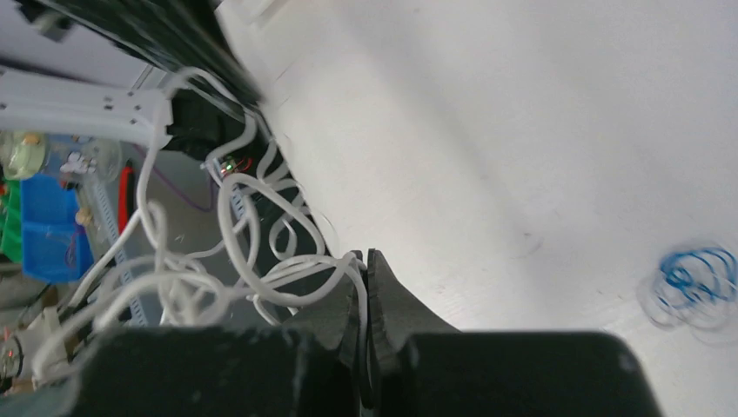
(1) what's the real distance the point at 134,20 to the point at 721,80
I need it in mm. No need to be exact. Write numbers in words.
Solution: Four hundred thirty-four millimetres.
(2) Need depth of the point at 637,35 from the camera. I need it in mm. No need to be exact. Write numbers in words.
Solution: Three hundred fifty-three millimetres.
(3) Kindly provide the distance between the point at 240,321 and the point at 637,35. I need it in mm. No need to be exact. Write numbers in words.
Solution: Six hundred thirty-six millimetres.
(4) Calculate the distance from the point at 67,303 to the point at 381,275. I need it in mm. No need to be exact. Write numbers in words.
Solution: One thousand sixty-two millimetres.
